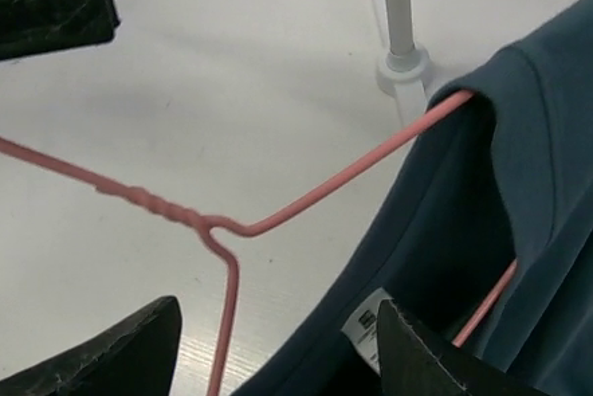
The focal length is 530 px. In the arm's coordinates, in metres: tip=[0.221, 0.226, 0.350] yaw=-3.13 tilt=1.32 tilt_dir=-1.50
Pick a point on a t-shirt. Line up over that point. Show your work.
T-shirt: at (553, 155)
Going straight down, the gripper lands at: (321, 367)
Error right in the picture ≈ 0.094 m
Error up in the picture ≈ 0.065 m
Picture right, in the arm's axes = (cos(yaw), sin(yaw)) = (cos(-3.13), sin(-3.13)) = (-1.000, -0.012)
Picture up, in the arm's axes = (-sin(yaw), cos(yaw)) = (0.012, -1.000)
Move = error right * picture right + error up * picture up = 0.094 * (-1.000, -0.012) + 0.065 * (0.012, -1.000) = (-0.093, -0.066) m
New position = tip + move = (0.221, 0.226) + (-0.093, -0.066) = (0.128, 0.160) m
Length of the move = sqrt((-0.093)^2 + (-0.066)^2) = 0.114 m
Already lined up (within 0.02 m)? 0.114 >= 0.02, so no
